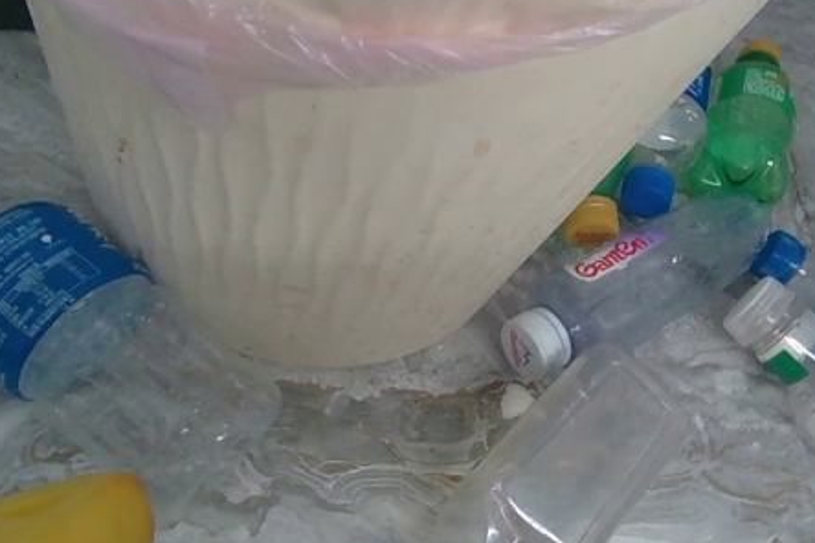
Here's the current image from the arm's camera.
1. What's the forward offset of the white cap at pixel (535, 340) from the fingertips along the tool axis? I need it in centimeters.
21.1
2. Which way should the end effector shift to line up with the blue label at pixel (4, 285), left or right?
left
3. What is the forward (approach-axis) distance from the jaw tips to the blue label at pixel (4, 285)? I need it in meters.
0.145
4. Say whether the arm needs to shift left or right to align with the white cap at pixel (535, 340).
right
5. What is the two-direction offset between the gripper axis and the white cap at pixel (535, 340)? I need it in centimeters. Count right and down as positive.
[1.4, 11.2]
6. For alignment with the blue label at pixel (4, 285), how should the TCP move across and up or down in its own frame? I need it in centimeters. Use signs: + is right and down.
[-17.3, 4.8]
